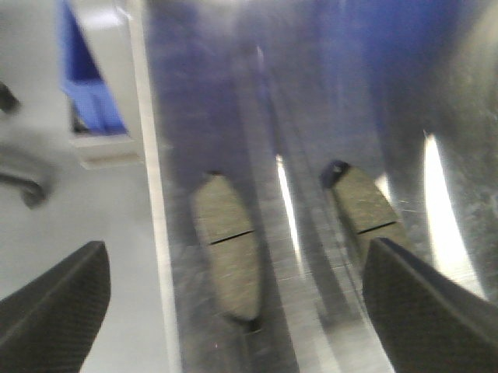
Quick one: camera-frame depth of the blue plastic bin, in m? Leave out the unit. 0.724
